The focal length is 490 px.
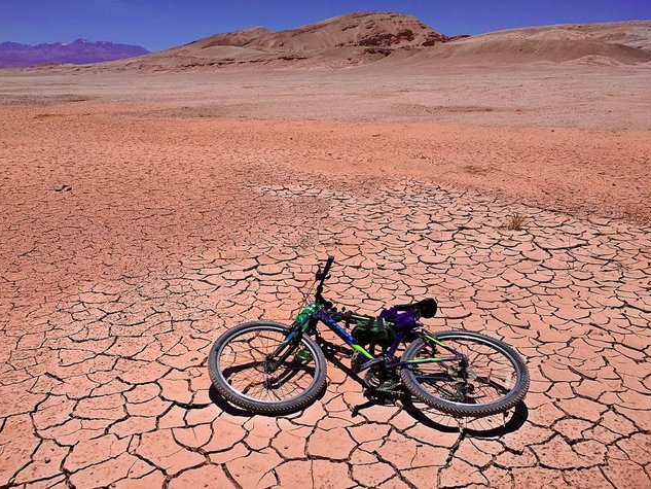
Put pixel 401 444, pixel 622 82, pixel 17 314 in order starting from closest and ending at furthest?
1. pixel 401 444
2. pixel 17 314
3. pixel 622 82

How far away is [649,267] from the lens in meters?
5.07

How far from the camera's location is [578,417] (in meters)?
3.02

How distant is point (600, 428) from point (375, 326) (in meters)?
1.46

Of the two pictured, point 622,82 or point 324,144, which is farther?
point 622,82

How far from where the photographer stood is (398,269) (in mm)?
5110

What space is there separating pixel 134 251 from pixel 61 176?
3996 mm

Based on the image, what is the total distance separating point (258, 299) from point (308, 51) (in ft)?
263

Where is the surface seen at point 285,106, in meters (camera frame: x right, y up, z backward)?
(-1.68, 5.78, -20.44)

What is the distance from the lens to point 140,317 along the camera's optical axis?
13.8 feet

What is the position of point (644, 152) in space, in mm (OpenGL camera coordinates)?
(6547, 1880, -10007)

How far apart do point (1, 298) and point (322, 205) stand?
408 cm

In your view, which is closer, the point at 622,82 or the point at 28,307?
the point at 28,307

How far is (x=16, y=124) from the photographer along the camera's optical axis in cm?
1429

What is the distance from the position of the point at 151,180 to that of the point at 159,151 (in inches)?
96.2

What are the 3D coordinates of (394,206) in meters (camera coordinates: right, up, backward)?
(1.00, 0.55, -7.08)

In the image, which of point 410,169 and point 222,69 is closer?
point 410,169

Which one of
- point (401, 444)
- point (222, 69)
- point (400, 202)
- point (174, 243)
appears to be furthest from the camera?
point (222, 69)

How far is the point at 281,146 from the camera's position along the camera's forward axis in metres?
11.1

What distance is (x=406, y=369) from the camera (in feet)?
10.2

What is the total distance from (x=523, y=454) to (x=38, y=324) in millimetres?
3793

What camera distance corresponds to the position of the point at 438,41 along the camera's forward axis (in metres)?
69.3

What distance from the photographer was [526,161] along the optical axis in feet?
32.0
